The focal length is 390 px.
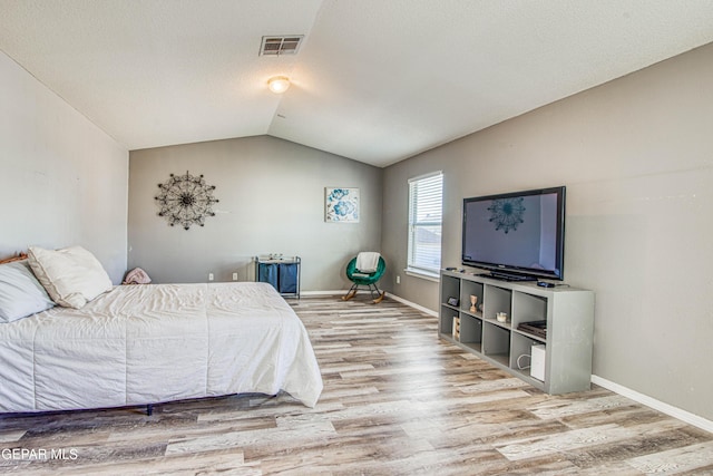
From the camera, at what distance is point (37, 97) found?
3162mm

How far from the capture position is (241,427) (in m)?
2.27

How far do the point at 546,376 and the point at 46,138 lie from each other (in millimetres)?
4434

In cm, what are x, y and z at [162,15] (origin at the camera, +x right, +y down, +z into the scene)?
(-122, -140, 248)

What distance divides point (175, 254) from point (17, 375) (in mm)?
4260

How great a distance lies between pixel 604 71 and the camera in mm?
2779

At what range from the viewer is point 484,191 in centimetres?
431

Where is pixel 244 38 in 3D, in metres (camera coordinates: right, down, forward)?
(-0.86, -1.53, 3.02)

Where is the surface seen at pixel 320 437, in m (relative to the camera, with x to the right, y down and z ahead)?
(-0.20, 1.10, 2.16)

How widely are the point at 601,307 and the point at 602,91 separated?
162cm

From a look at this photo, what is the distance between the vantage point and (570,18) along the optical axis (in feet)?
7.57

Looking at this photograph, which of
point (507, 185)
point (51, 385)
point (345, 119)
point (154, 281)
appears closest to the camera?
point (51, 385)

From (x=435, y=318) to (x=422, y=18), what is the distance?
144 inches

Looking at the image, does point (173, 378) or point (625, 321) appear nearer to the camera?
point (173, 378)

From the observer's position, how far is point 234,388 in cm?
241

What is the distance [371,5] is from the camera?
2.58m

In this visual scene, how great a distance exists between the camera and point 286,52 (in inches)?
133

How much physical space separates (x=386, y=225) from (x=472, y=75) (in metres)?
3.95

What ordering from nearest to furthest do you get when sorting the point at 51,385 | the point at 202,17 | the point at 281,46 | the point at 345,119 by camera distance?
the point at 51,385, the point at 202,17, the point at 281,46, the point at 345,119

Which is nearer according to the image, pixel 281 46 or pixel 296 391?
pixel 296 391

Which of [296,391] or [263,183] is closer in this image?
[296,391]

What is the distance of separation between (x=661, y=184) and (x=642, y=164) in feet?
0.64

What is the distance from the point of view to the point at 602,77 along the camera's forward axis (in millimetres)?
2859
